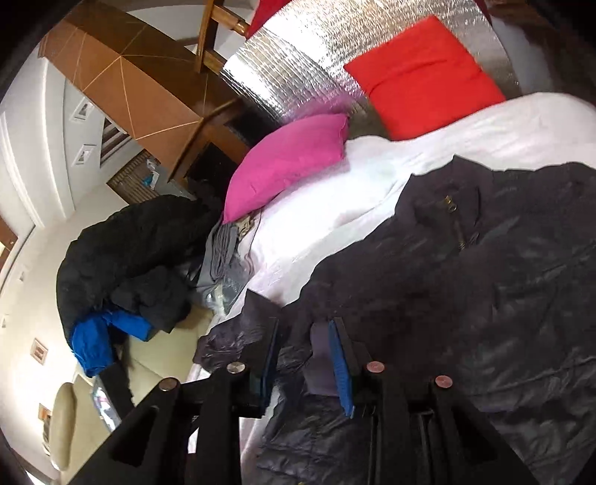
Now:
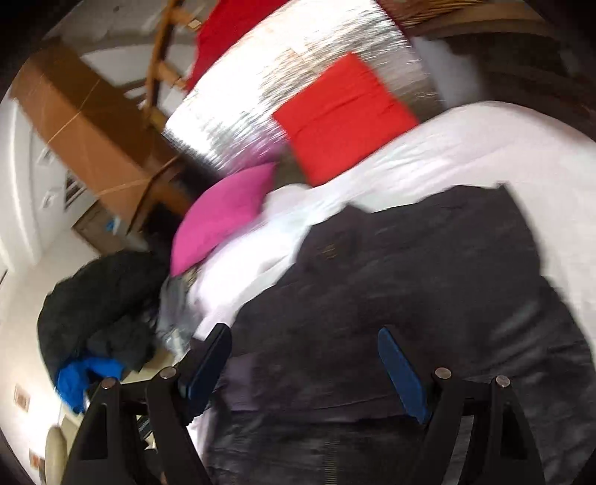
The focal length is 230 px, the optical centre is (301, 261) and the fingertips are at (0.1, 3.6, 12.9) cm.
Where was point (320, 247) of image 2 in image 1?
[427, 199]
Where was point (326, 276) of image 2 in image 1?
[446, 231]
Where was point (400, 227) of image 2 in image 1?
[529, 191]
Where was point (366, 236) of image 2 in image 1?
[489, 195]
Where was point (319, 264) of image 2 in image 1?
[435, 216]
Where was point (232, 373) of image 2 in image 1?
[314, 346]
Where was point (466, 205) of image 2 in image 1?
[587, 183]
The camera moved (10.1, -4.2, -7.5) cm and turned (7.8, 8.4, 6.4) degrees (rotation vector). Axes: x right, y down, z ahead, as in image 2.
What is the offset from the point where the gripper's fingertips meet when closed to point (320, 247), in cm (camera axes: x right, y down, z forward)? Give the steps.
Same point in image 1: (427, 199)
Lens distortion: too large to triangulate
Depth by eye ≈ 38.5 cm
Right of the camera = (x - centre x) * depth / focal length = (320 - 301) * 38.5 / 230 = 3.2 cm
Down from the camera = (y - centre y) * depth / focal length = (247 - 261) * 38.5 / 230 = -2.3 cm
From the fingertips = (right, down, depth) - fingertips = (3.2, -2.3, 38.5) - (0.1, 3.6, 12.9) = (3.1, -5.9, 25.6) cm
Between the fingers? no
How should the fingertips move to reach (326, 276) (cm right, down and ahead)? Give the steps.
Same point in image 1: (446, 231)
Lens distortion: too large to triangulate
Depth by eye ≈ 33.4 cm
Right of the camera = (x - centre x) * depth / focal length = (326 - 301) * 33.4 / 230 = 3.6 cm
Down from the camera = (y - centre y) * depth / focal length = (276 - 261) * 33.4 / 230 = 2.2 cm
From the fingertips = (right, down, depth) - fingertips = (3.6, 2.2, 33.4) - (0.1, 3.6, 12.9) = (3.5, -1.4, 20.5) cm
Between the fingers? no
